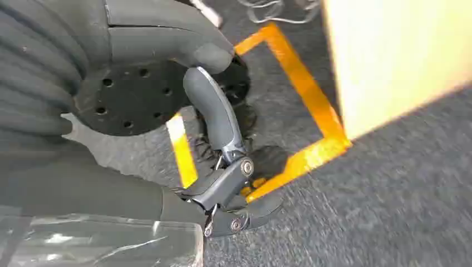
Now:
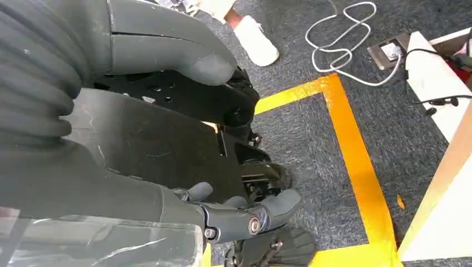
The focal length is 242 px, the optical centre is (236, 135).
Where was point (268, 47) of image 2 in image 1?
[210, 15]
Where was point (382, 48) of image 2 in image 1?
out of view
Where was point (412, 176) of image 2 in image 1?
hidden
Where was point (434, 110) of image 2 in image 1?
hidden
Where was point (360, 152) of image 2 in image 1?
[304, 75]
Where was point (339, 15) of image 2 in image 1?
out of view
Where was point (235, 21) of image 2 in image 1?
out of view
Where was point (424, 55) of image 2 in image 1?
out of view
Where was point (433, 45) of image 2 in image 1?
out of view
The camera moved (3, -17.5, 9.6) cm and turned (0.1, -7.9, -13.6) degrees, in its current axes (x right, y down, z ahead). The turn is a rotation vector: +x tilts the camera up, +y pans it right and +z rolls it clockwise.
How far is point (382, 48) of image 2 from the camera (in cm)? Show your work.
In image 1: out of view, so can't triangulate
Depth by eye ≈ 80.7 cm
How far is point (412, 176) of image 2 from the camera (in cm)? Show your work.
In image 1: hidden, so can't triangulate
Depth by eye ≈ 59.8 cm
